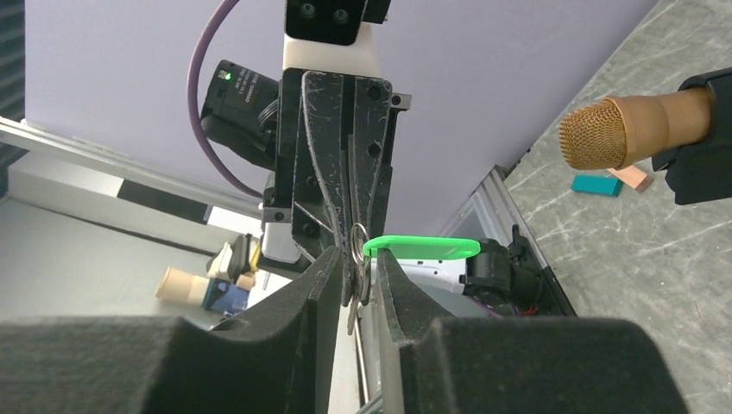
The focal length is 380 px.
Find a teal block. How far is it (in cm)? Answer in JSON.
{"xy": [590, 185], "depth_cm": 57.4}
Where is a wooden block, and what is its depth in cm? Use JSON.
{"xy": [641, 177], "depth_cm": 50.1}
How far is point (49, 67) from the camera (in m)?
0.618
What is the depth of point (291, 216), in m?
0.236
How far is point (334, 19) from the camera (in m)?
0.207
